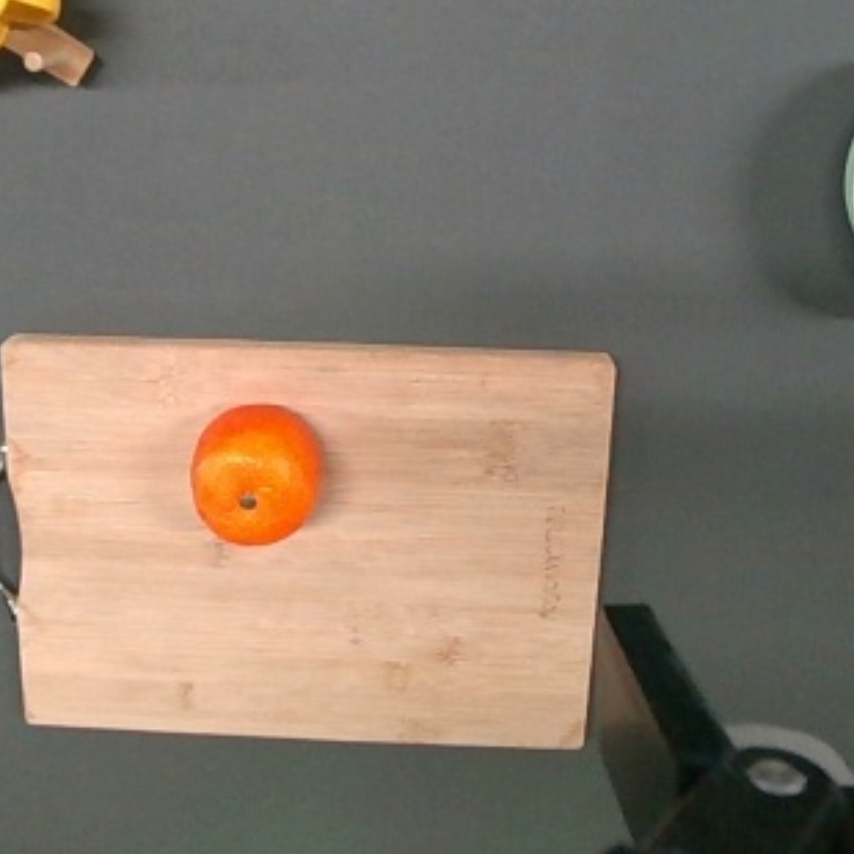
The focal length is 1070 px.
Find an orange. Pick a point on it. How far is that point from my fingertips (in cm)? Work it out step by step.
Where the fingertips would meet: at (291, 676), depth ≈ 16.4 cm
Orange: at (254, 466), depth ≈ 53.0 cm
Ahead = object depth - fingertip depth = 53.0 - 16.4 = 36.6 cm
Right of the fingertips ≈ -4.1 cm
Down from the fingertips ≈ 3.4 cm
Distance = √(ahead² + right² + down²) = √(36.6² + (-4.1)² + 3.4²) = 37.0 cm
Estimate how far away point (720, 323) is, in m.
0.571
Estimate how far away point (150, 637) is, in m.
0.616
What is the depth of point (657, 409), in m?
0.584
